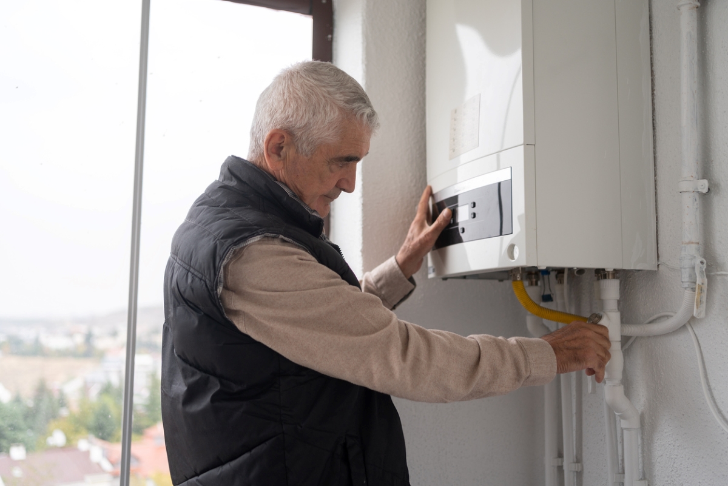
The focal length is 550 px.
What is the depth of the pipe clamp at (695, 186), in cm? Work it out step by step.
Endpoints: (678, 186), (708, 186)
Actual size ≈ 5.4 cm
Size in the image = 708 - 678 = 30 px
Distance from the camera = focal length · actual size / size in the image = 550 · 5.4 / 30 = 99.0 cm
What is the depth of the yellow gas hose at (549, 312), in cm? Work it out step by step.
Endpoints: (512, 280), (584, 322)
Actual size ≈ 16.9 cm
Size in the image = √((584 - 512)² + (322 - 280)²) = 83 px
Distance from the camera = focal length · actual size / size in the image = 550 · 16.9 / 83 = 112.0 cm
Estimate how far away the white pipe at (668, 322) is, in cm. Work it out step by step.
Endpoints: (621, 335), (695, 296)
Actual size ≈ 15.5 cm
Size in the image = √((695 - 621)² + (335 - 296)²) = 84 px
Distance from the camera = focal length · actual size / size in the image = 550 · 15.5 / 84 = 101.5 cm
